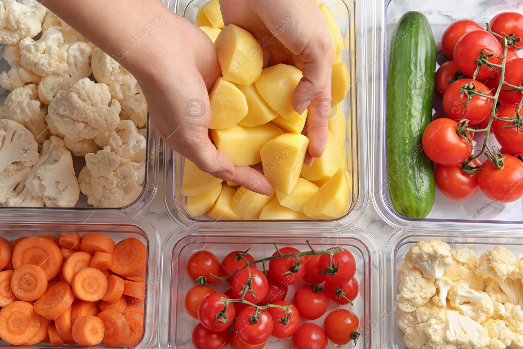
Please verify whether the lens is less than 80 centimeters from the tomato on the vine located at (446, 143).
yes
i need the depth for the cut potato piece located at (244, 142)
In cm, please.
around 42.0 centimeters
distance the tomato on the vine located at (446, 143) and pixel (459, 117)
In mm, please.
around 37 millimeters
